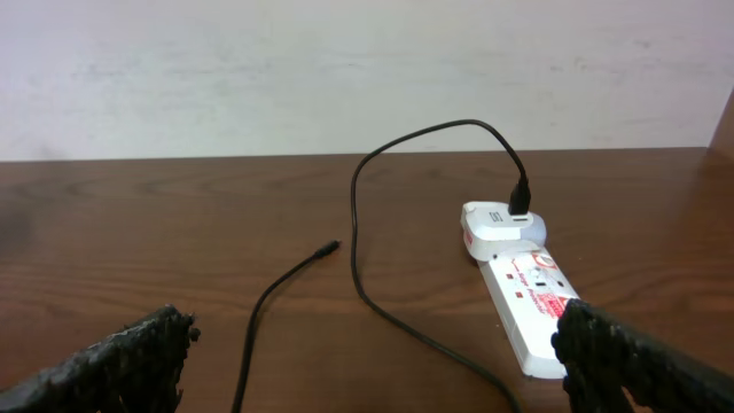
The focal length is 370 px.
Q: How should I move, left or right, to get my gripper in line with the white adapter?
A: right
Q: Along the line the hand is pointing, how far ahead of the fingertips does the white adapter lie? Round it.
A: 0.18 meters
